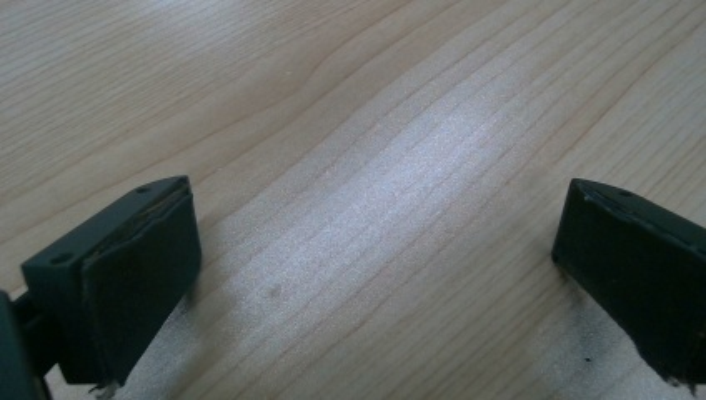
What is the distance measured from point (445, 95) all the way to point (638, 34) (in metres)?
0.080

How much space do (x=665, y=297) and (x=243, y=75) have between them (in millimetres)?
122

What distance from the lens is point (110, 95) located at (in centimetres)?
11.6

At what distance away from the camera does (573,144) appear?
0.114 metres

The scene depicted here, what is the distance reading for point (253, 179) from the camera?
107 mm

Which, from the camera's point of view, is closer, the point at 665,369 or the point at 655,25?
the point at 665,369

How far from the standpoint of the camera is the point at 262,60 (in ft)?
0.402

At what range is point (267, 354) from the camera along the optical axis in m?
0.090

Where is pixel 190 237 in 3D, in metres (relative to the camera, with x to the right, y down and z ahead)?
(-0.037, 0.008, 0.082)

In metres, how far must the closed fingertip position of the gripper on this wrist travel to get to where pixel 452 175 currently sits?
0.022

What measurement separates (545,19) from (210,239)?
0.139 metres

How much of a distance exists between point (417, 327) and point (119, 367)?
0.213 feet

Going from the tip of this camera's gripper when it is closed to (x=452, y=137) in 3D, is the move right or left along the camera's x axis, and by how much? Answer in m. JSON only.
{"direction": "right", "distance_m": 0.021}

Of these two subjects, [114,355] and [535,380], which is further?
[535,380]

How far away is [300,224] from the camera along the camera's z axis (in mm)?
102

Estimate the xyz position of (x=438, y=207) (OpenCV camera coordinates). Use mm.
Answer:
(25, 2, 105)

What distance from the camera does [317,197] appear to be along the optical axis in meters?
0.105

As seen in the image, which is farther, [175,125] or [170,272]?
[175,125]

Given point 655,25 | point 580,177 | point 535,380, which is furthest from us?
point 655,25

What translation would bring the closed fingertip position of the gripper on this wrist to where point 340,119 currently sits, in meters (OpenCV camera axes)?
(-0.014, -0.028, 0.003)

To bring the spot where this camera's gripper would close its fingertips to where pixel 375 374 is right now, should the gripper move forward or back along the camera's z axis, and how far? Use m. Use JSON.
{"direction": "back", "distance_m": 0.023}

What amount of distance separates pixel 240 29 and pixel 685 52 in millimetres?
159

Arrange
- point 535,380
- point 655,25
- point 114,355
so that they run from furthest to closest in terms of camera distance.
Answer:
point 655,25
point 535,380
point 114,355

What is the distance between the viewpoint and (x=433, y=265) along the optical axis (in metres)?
0.099

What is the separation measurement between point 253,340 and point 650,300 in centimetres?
8.4

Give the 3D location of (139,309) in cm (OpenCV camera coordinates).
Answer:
(-4.0, 2.0, 6.6)

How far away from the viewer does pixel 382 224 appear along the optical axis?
10.3cm
